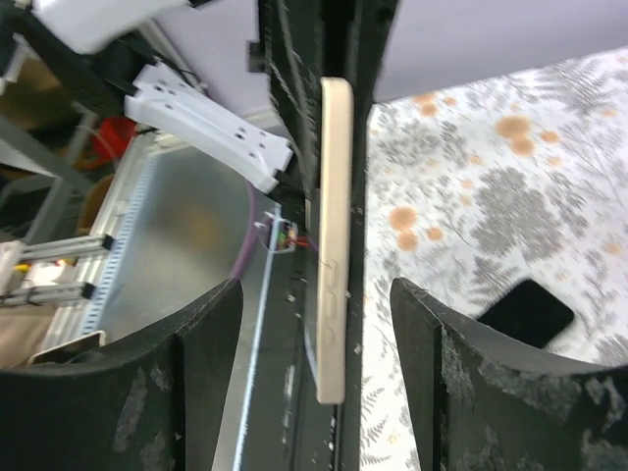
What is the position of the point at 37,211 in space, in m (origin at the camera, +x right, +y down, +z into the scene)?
(-1.550, -0.156, 2.103)

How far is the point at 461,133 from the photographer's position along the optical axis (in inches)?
23.98

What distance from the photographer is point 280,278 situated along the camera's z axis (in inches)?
23.34

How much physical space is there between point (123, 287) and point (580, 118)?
80.6 centimetres

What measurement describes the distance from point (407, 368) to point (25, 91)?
312.5 cm

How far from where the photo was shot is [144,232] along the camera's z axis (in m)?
0.773

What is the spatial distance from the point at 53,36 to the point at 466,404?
461 millimetres

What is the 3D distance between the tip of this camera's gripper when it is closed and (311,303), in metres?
0.408

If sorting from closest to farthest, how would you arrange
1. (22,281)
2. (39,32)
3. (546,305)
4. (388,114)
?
(39,32), (546,305), (388,114), (22,281)

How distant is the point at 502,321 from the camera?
1.463 ft

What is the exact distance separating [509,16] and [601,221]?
0.370m

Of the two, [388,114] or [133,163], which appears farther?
[133,163]

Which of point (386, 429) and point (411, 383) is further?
point (386, 429)

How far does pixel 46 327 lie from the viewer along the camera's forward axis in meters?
0.798

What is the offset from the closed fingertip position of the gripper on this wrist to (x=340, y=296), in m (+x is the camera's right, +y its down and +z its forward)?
(0.012, 0.006, 0.023)

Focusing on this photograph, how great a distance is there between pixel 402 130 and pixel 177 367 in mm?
636

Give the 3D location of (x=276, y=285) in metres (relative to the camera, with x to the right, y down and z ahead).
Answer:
(-0.064, 0.069, 0.590)

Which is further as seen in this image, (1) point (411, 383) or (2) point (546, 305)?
(2) point (546, 305)

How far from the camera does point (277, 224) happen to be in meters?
0.653

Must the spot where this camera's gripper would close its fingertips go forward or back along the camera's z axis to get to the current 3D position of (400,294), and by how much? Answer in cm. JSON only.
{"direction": "back", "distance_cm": 1.8}

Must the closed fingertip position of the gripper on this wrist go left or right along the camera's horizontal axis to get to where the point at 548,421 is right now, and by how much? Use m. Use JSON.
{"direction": "right", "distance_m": 0.034}

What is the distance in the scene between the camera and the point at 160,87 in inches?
17.33

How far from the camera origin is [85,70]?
389mm

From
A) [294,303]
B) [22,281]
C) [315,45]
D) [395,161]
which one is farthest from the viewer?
[22,281]

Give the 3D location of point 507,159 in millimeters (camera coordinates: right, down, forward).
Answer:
(277, -117, 556)

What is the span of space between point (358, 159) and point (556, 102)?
0.547 metres

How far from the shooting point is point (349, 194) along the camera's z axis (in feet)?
0.542
